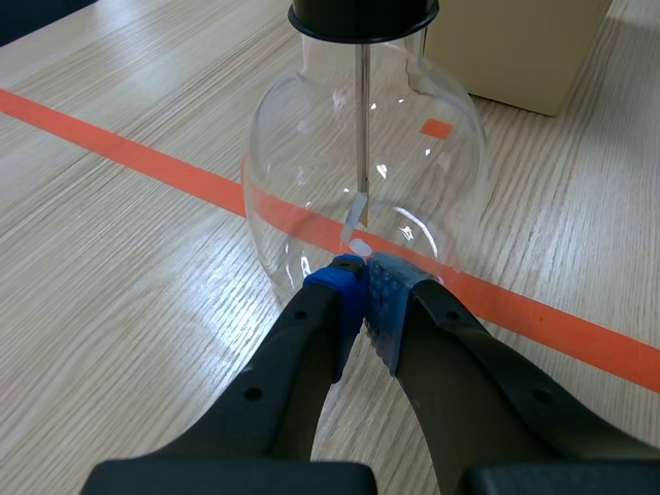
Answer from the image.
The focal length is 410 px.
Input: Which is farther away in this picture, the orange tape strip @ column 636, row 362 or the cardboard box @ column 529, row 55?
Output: That would be the cardboard box.
